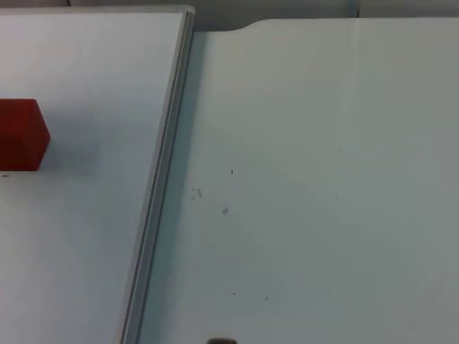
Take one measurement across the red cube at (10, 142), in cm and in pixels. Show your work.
True span ≈ 6.8 cm
Endpoints: (10, 98), (10, 170)
Span in the image = 170 - 98 = 72 px
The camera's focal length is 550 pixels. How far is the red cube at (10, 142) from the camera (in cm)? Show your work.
Distance from the camera = focal length * true span / span in the image = 550 * 6.8 / 72 = 51.9 cm
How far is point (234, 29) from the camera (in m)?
0.769
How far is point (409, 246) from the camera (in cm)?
47.9
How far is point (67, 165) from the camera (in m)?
0.547
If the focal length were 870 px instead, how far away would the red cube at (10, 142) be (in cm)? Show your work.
Distance from the camera = focal length * true span / span in the image = 870 * 6.8 / 72 = 82.2 cm
